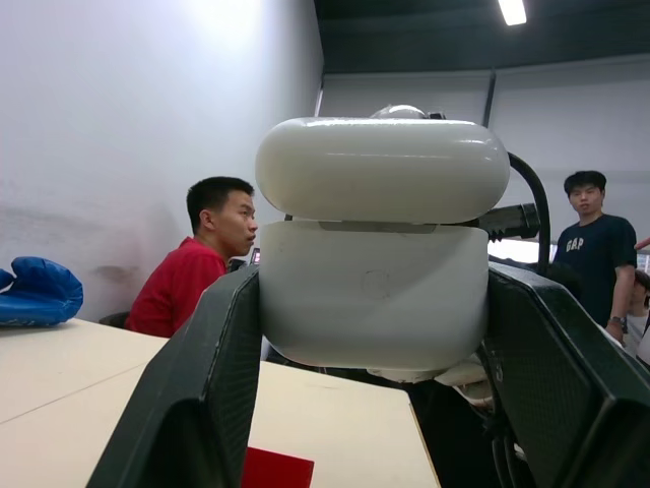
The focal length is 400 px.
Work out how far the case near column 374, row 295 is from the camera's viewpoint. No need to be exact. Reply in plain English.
I'd estimate 0.09 m.
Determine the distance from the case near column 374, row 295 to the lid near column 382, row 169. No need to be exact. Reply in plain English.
Approximately 0.03 m.
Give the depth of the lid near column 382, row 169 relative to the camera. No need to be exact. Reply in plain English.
Estimated at 0.08 m.
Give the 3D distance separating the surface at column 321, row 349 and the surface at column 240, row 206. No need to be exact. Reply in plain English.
Estimated: 1.17 m.
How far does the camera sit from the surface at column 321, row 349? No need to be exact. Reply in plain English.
The surface at column 321, row 349 sits about 0.09 m away.
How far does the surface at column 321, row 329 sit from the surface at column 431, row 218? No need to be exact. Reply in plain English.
Around 0.03 m.
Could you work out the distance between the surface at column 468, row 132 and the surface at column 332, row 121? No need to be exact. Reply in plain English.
Just about 0.03 m.
